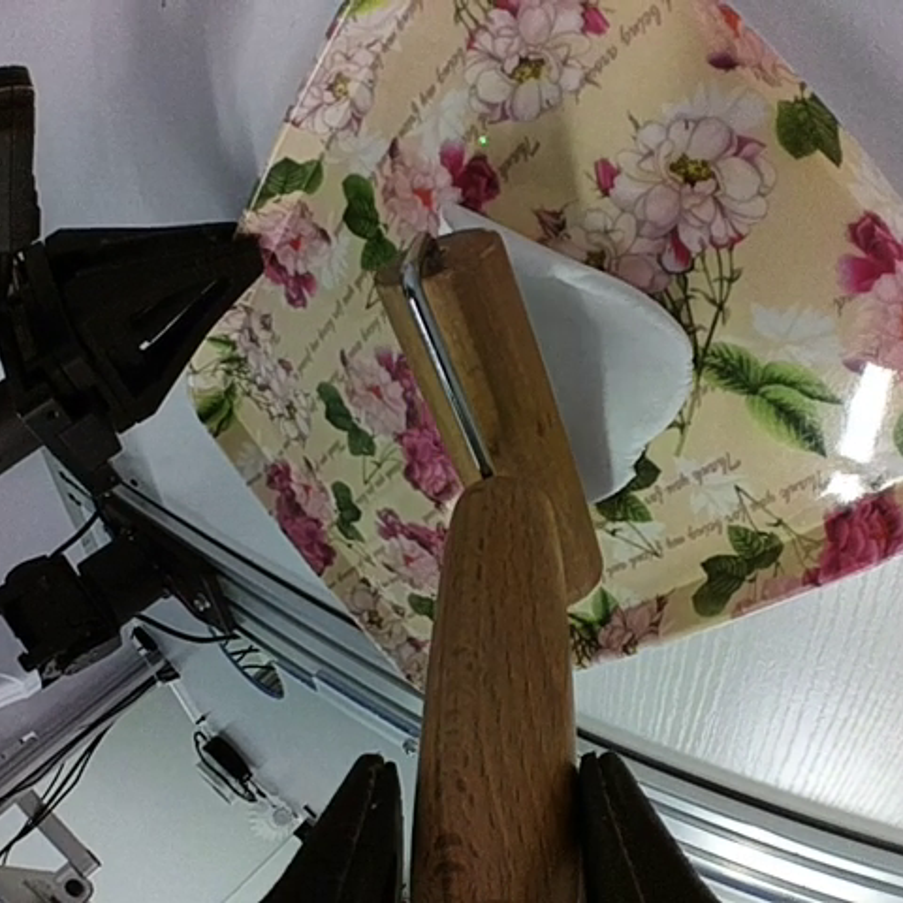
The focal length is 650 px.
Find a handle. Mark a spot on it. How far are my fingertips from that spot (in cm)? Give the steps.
Where the fingertips would meet: pixel (512, 777), depth: about 9.4 cm
Handle: pixel (493, 838), depth: about 7.2 cm
Ahead = object depth - fingertip depth = 7.2 - 9.4 = -2.2 cm
Right of the fingertips: about -0.3 cm
Down from the fingertips: about -0.2 cm
Total distance = sqrt(ahead^2 + right^2 + down^2) = sqrt((-2.2)^2 + (-0.3)^2 + (-0.2)^2) = 2.2 cm
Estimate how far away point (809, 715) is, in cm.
20.5
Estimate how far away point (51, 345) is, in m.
0.185
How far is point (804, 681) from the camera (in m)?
0.199
